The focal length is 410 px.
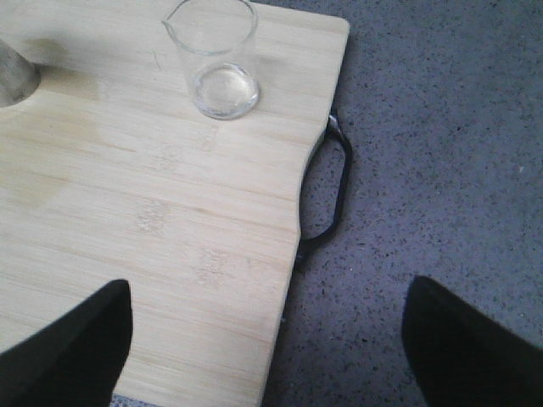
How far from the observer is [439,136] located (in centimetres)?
28.2

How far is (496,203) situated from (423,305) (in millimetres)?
187

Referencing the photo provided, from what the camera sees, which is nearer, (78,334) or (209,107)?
(78,334)

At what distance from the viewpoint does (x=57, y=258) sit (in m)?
0.221

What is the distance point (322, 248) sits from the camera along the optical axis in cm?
24.5

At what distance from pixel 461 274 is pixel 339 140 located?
0.355ft

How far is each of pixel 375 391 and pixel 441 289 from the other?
0.432 feet

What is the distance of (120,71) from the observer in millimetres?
283

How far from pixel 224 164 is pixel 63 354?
0.179 metres

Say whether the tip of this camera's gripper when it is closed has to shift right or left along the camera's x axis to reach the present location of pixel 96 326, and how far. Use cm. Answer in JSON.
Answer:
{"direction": "left", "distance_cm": 3.9}

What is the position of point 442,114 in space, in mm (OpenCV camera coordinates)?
(117, -55, 291)

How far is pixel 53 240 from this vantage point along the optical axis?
0.742 feet

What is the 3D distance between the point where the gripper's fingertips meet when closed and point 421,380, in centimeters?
4.1

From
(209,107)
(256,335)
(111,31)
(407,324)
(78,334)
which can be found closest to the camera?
(78,334)

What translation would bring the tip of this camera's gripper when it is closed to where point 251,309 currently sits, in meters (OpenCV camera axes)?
(-0.012, 0.026, 0.093)

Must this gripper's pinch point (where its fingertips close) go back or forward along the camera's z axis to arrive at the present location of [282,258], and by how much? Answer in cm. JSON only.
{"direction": "forward", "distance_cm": 10.6}

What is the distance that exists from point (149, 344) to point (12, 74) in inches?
7.55

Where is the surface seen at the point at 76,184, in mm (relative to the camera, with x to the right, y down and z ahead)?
(-115, -6, 242)

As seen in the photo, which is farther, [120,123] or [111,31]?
[111,31]

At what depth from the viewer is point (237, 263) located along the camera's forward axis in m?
0.221

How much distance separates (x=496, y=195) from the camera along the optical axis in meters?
0.263

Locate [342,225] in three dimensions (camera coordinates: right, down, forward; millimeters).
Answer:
(41, 19, 252)

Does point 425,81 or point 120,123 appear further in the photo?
point 425,81

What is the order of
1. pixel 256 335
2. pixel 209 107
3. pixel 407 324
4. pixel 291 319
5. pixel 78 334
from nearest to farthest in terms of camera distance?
1. pixel 78 334
2. pixel 407 324
3. pixel 256 335
4. pixel 291 319
5. pixel 209 107

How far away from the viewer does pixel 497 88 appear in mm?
303

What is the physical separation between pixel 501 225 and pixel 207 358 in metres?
0.186

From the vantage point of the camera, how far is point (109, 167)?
0.248 metres
